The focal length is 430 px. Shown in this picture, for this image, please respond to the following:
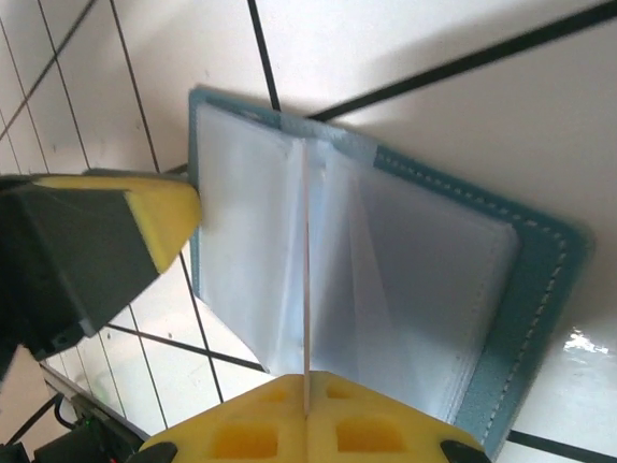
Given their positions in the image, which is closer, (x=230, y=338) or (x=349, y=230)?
(x=349, y=230)

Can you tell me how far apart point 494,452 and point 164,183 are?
0.15m

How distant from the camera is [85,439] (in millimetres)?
414

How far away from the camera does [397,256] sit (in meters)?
0.13

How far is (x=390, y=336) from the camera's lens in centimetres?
13.6

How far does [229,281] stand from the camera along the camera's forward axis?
0.19 m

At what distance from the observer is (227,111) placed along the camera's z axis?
16.4cm

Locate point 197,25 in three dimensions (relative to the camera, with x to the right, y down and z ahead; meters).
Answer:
(-0.044, -0.082, 0.169)

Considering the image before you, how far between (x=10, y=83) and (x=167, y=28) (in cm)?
28.2

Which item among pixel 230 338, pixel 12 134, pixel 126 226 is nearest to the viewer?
pixel 126 226

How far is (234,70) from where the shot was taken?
0.525 feet

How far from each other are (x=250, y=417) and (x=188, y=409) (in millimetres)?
238

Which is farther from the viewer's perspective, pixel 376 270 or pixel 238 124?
pixel 238 124

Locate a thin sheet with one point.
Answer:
(305,269)

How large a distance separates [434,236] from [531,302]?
29 mm

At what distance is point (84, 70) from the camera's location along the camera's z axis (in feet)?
0.84

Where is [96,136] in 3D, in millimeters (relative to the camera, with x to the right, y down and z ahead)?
(-136, -61, 268)

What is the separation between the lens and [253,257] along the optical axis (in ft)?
0.55
